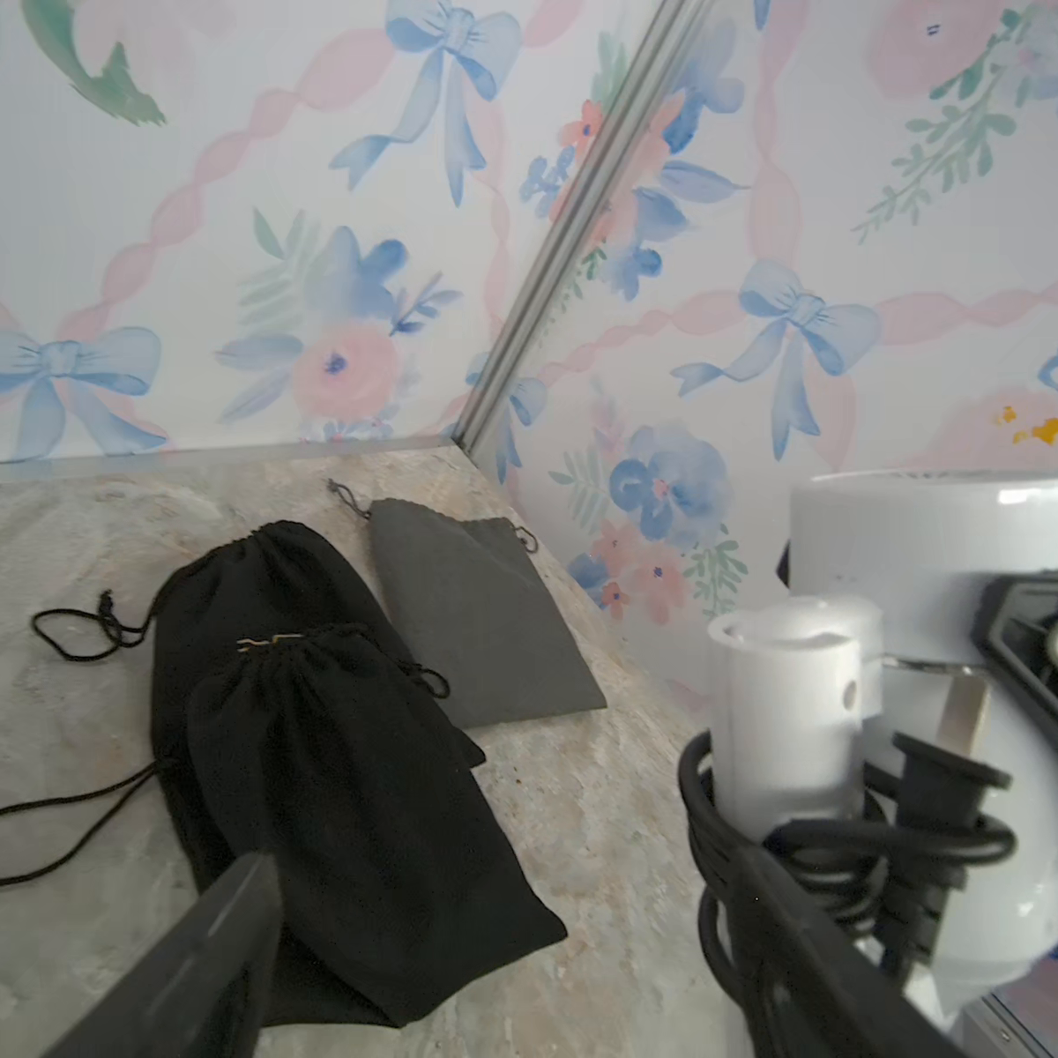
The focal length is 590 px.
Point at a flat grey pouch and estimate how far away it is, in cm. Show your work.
Position in the image: (479, 622)
Edges: (431, 509), (524, 721)
Size in pixels = √((524 − 431)² + (721 − 509)²) = 232 px
True size ≈ 23.0 cm
Depth = focal length × true size / size in pixels = 590 × 23.0 / 232 = 58.5 cm
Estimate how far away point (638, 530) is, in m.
0.75
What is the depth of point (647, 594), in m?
0.76
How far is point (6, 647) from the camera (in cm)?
36.9
